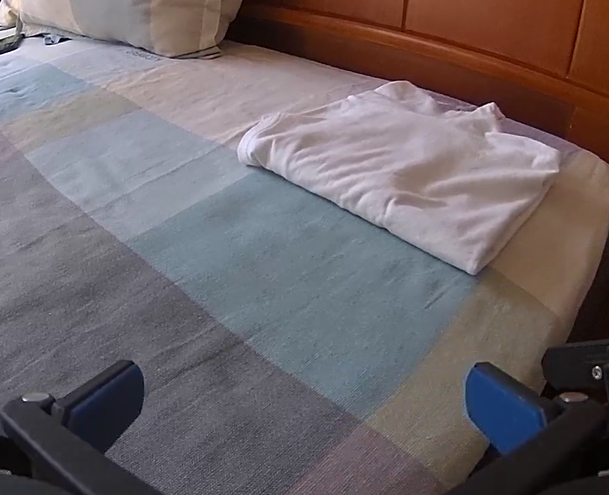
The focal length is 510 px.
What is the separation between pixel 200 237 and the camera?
15.70 inches

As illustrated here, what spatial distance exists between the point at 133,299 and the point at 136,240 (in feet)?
0.225

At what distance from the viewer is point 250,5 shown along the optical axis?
0.842 m

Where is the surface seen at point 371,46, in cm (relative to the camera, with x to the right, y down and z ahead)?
(10.4, -31.1, 73.5)

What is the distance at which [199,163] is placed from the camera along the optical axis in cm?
49.8

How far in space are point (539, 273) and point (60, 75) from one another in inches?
30.17

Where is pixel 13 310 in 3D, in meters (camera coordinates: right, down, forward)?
(-0.211, 0.046, 0.321)

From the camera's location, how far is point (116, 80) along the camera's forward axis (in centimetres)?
69.7

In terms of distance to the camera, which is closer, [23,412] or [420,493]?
[23,412]

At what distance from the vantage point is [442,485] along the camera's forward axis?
9.62 inches

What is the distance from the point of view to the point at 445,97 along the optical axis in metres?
0.675

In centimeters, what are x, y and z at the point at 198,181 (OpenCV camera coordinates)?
(-10.0, -6.2, 46.8)

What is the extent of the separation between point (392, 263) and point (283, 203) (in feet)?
0.375

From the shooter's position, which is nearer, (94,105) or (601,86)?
(601,86)

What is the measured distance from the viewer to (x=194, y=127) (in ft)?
1.866

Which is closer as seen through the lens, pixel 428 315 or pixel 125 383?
pixel 125 383

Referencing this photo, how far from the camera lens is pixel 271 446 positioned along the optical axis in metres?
0.257

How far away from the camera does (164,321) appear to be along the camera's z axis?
32.5 centimetres

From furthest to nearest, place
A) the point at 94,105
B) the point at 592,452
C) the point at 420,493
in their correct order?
the point at 94,105 > the point at 420,493 > the point at 592,452

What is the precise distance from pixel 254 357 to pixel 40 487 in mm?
248

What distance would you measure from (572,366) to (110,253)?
331 millimetres

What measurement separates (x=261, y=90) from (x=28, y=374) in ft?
1.633

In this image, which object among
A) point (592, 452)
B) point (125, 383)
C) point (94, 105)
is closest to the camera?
point (592, 452)
